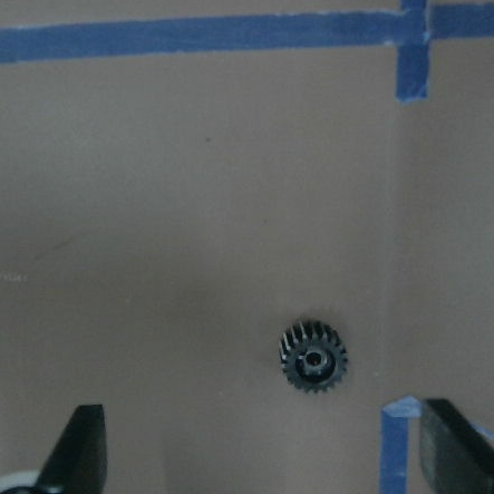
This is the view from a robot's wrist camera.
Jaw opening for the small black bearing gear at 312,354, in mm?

The width of the small black bearing gear at 312,354 is 22 mm.

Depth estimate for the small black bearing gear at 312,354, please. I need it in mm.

The range from the camera to the small black bearing gear at 312,354 is 175 mm.

